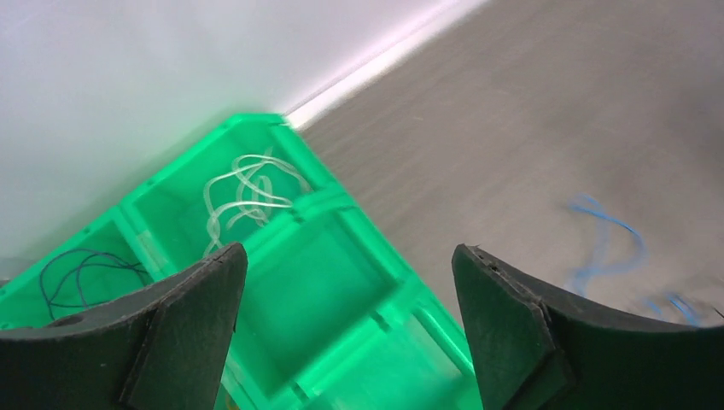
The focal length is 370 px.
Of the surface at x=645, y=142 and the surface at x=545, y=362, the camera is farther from the surface at x=645, y=142.
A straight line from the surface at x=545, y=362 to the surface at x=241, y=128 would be 14.1 inches long.
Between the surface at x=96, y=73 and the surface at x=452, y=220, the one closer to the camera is the surface at x=96, y=73.
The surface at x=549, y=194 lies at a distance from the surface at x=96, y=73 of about 17.5 inches.
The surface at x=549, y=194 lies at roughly 16.5 inches from the camera.
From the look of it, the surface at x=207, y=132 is 15.7 inches from the camera.
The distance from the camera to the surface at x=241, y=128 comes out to 14.9 inches.
